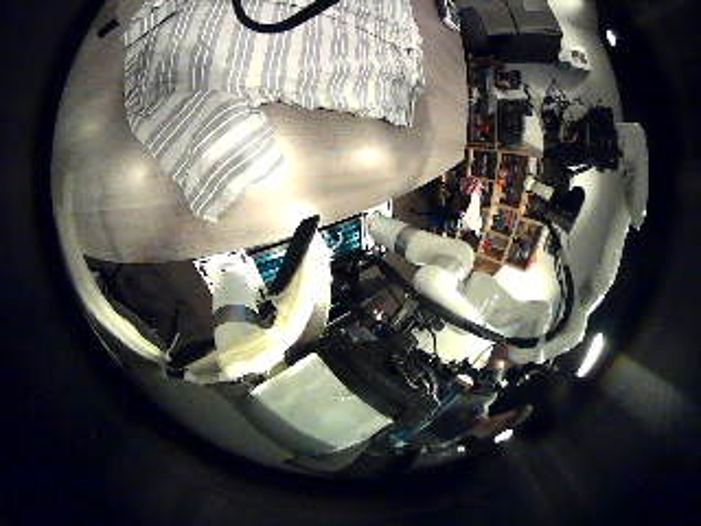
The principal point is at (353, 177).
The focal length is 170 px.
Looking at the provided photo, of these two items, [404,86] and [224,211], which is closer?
[224,211]

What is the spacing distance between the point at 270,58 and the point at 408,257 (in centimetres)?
51.7

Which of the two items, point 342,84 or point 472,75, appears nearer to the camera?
point 342,84

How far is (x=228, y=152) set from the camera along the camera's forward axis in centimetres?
19.1

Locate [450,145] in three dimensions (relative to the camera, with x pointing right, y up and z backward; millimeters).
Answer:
(410, 134, -632)

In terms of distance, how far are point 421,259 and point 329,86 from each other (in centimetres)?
44.1

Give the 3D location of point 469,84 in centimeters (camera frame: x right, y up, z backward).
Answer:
(153.2, 122.2, -169.4)

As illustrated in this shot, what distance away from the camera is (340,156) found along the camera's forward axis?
33.5 centimetres

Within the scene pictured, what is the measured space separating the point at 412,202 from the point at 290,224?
186.7cm

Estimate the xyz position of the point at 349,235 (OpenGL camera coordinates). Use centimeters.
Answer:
(-1.2, -18.1, -50.0)

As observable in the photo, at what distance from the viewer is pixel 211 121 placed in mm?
162

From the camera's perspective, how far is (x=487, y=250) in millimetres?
1823

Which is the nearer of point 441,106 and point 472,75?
point 441,106

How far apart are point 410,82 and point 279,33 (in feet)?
1.191

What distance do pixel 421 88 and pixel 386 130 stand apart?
0.672 ft

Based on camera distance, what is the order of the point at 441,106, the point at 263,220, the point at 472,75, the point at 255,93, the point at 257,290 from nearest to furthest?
the point at 255,93
the point at 263,220
the point at 257,290
the point at 441,106
the point at 472,75

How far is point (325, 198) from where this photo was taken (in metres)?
0.330

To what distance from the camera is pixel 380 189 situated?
1.370 ft

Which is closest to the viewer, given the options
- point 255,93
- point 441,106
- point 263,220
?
point 255,93

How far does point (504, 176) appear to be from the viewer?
1.549 m

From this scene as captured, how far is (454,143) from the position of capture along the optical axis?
25.99 inches

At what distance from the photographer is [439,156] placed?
58.1 centimetres

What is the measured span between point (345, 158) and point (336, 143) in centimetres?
3.8
